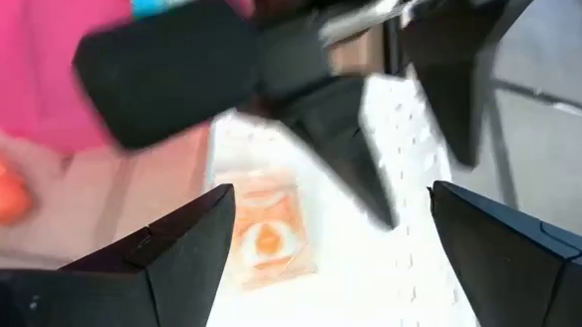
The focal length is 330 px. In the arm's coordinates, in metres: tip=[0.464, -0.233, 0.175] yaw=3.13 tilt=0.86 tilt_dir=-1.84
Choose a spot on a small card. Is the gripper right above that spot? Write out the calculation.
Small card: pixel (264, 235)
Spot straight below the gripper: (261, 262)
Offset right in the image ≈ 0.001 m
Offset up in the image ≈ 0.020 m
Image right, in the arm's axes = (cos(yaw), sin(yaw)) = (cos(3.13), sin(3.13)) = (-1.000, 0.012)
Image up, in the arm's axes = (-sin(yaw), cos(yaw)) = (-0.012, -1.000)
Move = offset right × image right + offset up × image up = 0.001 × (-1.000, 0.012) + 0.020 × (-0.012, -1.000) = (-0.001, -0.020) m
Goal = tip + move = (0.464, -0.233) + (-0.001, -0.020) = (0.463, -0.253) m
Length of the move = √((-0.001)² + (-0.020)²) = 0.02002 m
Lined up (within 0.02 m)? 0.02002 ≥ 0.02, so no
